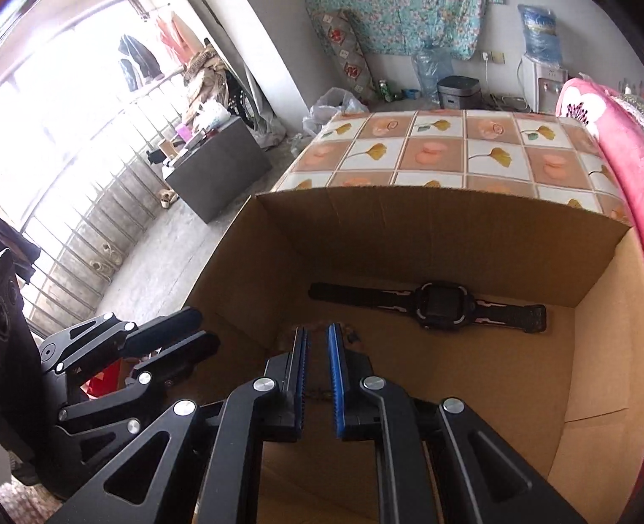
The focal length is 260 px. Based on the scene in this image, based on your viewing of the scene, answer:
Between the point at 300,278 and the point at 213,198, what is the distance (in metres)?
1.361

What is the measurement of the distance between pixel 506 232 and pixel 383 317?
13.4 centimetres

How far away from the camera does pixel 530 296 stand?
17.1 cm

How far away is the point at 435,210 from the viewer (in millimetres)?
161

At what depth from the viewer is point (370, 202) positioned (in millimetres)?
181

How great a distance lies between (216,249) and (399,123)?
0.423 metres

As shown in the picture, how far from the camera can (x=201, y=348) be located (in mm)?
130

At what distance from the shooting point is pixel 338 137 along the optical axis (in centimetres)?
47.8

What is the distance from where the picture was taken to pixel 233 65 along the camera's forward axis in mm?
1328

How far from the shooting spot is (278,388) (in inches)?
3.13

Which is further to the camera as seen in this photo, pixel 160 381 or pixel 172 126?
pixel 172 126

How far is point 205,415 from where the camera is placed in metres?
0.069

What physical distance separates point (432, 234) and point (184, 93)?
2265 millimetres

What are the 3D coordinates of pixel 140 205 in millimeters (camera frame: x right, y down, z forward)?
(-1680, -542, 1954)

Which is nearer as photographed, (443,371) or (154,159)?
(443,371)

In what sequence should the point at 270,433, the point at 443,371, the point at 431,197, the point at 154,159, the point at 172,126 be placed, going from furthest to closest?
the point at 172,126 → the point at 154,159 → the point at 443,371 → the point at 431,197 → the point at 270,433

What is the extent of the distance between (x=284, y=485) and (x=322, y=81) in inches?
79.64

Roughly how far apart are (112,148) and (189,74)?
943mm

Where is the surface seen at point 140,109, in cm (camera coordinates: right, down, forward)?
(-166.7, -144.3, 166.0)

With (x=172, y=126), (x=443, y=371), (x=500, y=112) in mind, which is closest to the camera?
(x=443, y=371)

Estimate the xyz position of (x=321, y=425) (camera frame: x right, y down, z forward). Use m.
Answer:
(0.000, 0.140, 0.192)

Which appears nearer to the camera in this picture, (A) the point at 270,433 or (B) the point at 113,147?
(A) the point at 270,433

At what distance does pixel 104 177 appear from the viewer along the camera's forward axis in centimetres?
159.7
